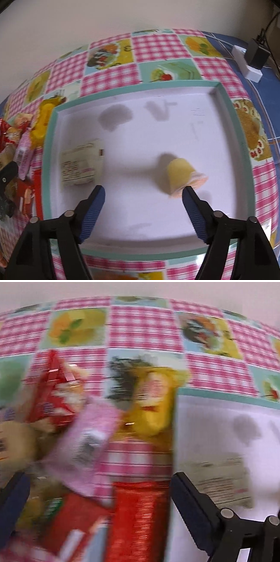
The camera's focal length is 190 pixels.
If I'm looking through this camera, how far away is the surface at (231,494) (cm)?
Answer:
17.7 cm.
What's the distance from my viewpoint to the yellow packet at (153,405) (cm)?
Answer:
18.7 cm.
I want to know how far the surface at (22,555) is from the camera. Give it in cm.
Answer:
14.1 cm.
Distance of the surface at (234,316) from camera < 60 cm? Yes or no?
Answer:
Yes.
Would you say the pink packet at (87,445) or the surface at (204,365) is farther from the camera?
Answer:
The surface at (204,365).
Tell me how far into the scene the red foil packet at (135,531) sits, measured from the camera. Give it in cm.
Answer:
16.4 cm.
